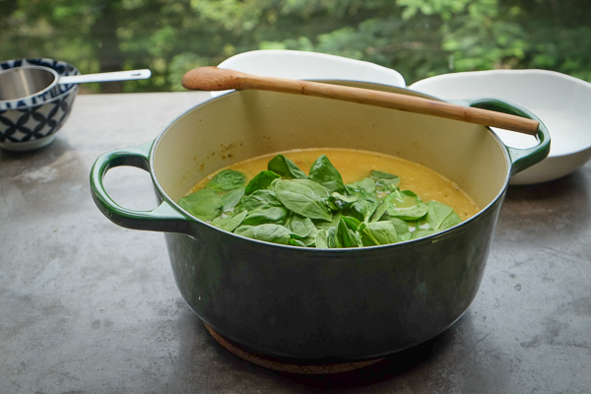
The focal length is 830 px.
- Tell me the distance from the camera to the cork trivet.
- That's 23.9 inches.
- Which one is more distant from the lens: the wooden spoon or the enameled cast iron pot @ [303, 276]?
- The wooden spoon is farther.
- Measure longest side of the soup in pot @ [330, 199].
- I'd say 9.6 inches.
- What's the distance from my viewpoint to the soup in pot @ [330, 199]?
- The camera is 25.9 inches from the soup in pot @ [330, 199].
